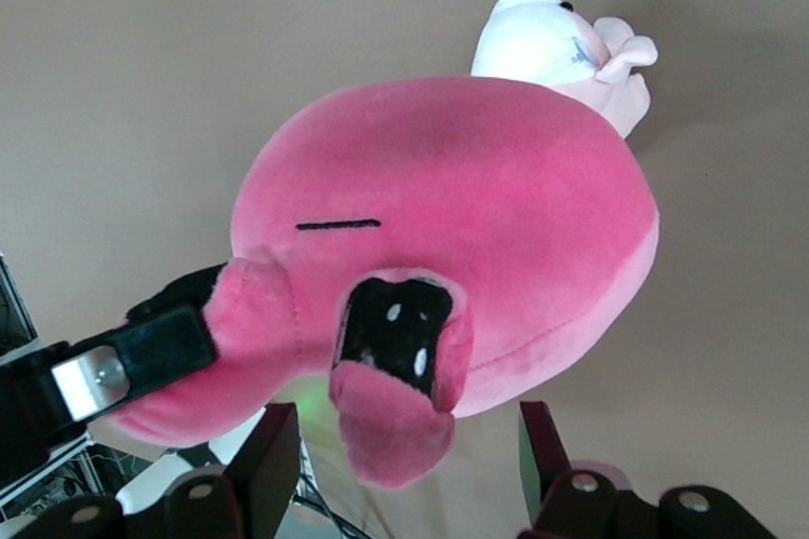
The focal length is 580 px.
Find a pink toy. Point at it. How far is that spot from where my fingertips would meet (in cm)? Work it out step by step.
Where the fingertips would meet: pixel (407, 425), depth: about 16.4 cm
Pink toy: pixel (443, 236), depth: about 17.9 cm
Forward = object depth - fingertip depth = 17.9 - 16.4 = 1.5 cm
Right of the fingertips: about 1.0 cm
Down from the fingertips: about -5.4 cm
Distance = sqrt(forward^2 + right^2 + down^2) = sqrt(1.5^2 + 1.0^2 + (-5.4)^2) = 5.7 cm
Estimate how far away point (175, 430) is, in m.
0.157
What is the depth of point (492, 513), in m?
0.791
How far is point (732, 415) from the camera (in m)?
0.577
